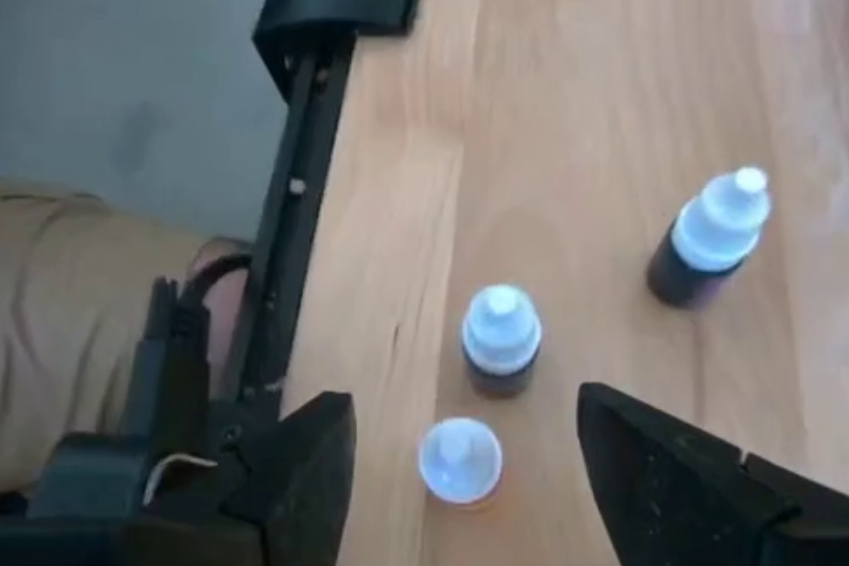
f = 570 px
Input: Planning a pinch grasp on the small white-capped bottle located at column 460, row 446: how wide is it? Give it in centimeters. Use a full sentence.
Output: Width-wise, the small white-capped bottle located at column 460, row 446 comes in at 1.7 cm.
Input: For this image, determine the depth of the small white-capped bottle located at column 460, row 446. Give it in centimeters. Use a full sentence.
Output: From the lens, the small white-capped bottle located at column 460, row 446 is about 11.0 cm away.
